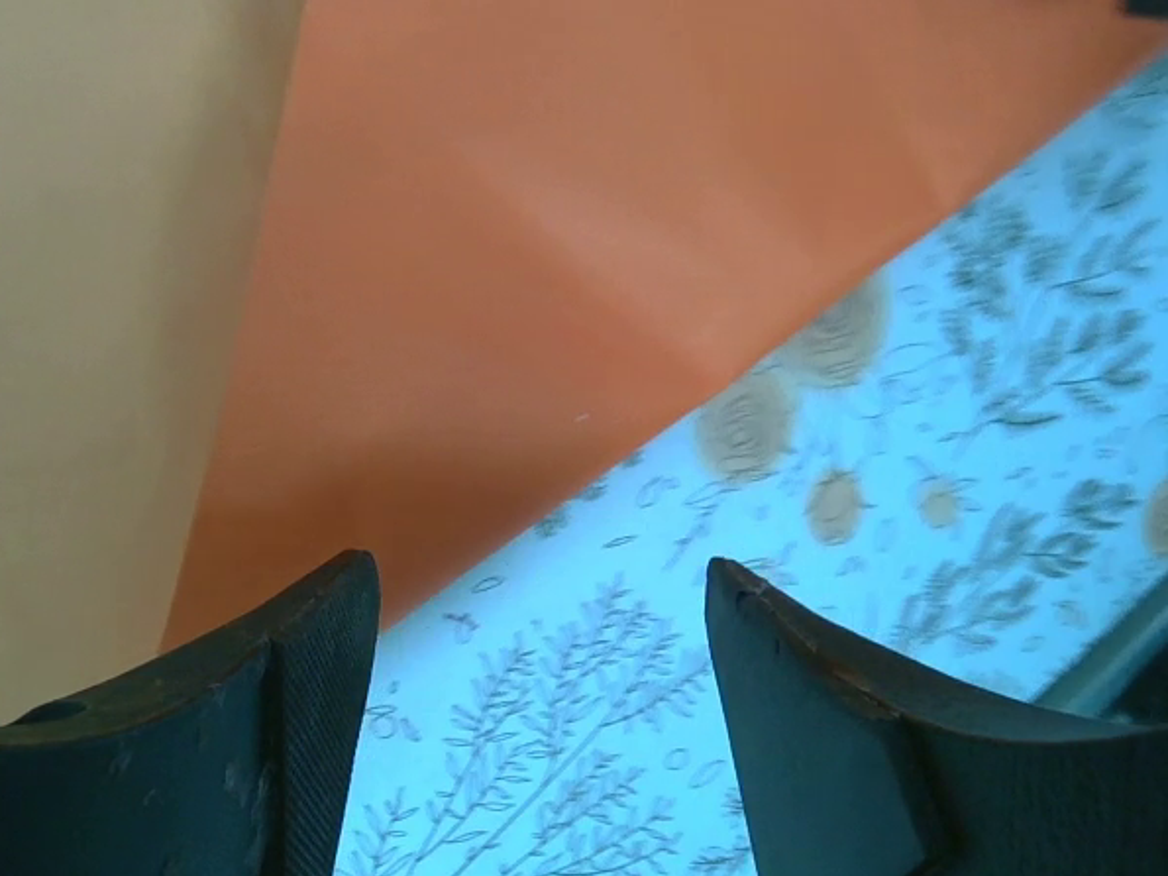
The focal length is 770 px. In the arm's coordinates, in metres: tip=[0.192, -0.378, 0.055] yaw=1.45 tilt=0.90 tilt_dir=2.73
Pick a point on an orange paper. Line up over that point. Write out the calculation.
Orange paper: pixel (554, 215)
Spot straight below the gripper: (482, 546)
Offset right in the picture ≈ 0.017 m
Offset up in the picture ≈ 0.083 m
Picture right, in the arm's axes = (cos(yaw), sin(yaw)) = (cos(1.45), sin(1.45)) = (0.121, 0.993)
Picture up, in the arm's axes = (-sin(yaw), cos(yaw)) = (-0.993, 0.121)
Move = offset right · picture right + offset up · picture up = 0.017 · (0.121, 0.993) + 0.083 · (-0.993, 0.121) = (-0.080, 0.027) m
Goal = tip + move = (0.192, -0.378) + (-0.080, 0.027) = (0.112, -0.351) m
Distance to move = √((-0.080)² + 0.027²) = 0.084 m
Already lined up (within 0.02 m)? 0.084 ≥ 0.02, so no
